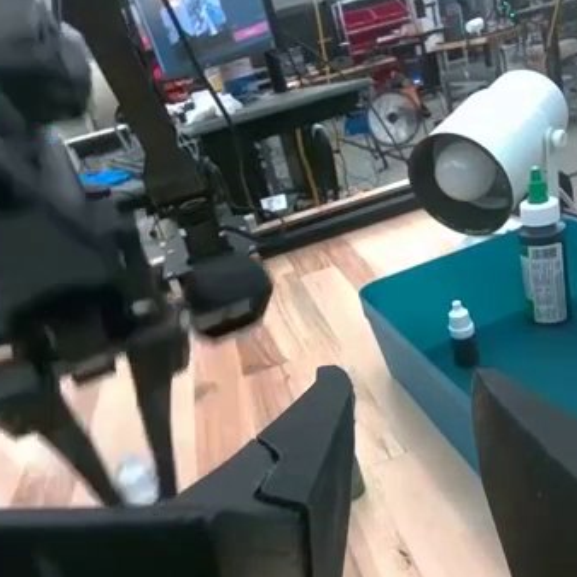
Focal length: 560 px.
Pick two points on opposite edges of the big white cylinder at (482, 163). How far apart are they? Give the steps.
Actual size: about 17.6 cm
Edge pixels: (425, 207), (566, 101)
Size in the image = sqrt((566 - 425)^2 + (207 - 101)^2) = 176 px
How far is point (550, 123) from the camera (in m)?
0.538
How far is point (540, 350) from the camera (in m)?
0.415
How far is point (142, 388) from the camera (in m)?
0.269
